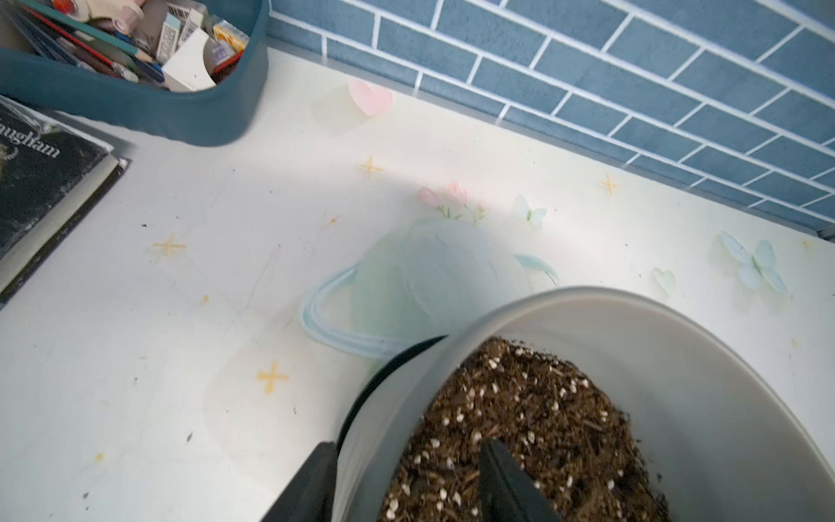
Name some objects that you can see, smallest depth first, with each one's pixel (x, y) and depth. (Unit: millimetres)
1. teal plastic bin: [218, 115]; 250 mm
2. white eraser: [167, 46]; 264 mm
3. white eraser: [194, 21]; 283 mm

